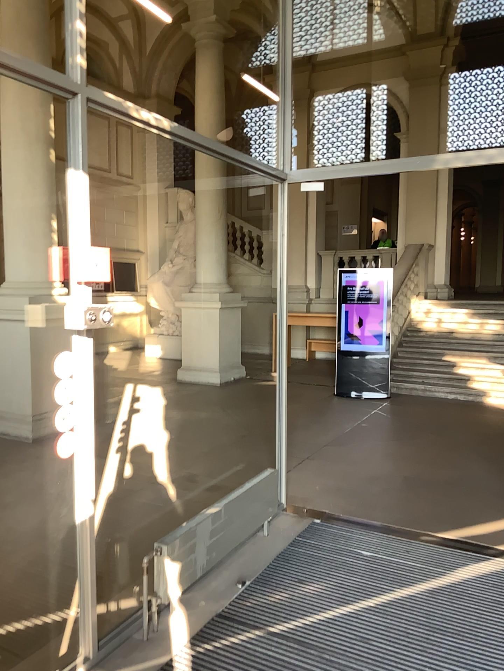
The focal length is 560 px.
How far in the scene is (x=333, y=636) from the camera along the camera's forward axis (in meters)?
2.50

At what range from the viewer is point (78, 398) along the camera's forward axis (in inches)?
85.0

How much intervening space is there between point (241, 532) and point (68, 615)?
107 cm

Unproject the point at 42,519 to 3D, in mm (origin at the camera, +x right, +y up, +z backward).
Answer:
(-1383, -1265, -3693)

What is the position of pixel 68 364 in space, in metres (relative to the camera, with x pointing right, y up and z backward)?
(-0.70, -0.14, -2.15)

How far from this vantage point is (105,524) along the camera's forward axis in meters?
3.58

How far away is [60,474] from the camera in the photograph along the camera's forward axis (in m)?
4.50

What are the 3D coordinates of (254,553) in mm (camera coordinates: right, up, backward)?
(21, -1307, -3238)

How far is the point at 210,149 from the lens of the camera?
114 inches

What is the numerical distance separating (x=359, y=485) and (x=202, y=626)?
6.96 ft

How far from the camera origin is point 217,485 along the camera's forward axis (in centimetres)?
443

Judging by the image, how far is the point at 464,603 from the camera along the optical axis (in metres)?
2.77

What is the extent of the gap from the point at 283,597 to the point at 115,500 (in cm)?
157

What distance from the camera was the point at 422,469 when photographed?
4.77 metres

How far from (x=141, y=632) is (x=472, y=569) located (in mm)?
1817

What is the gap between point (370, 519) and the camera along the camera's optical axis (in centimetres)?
376
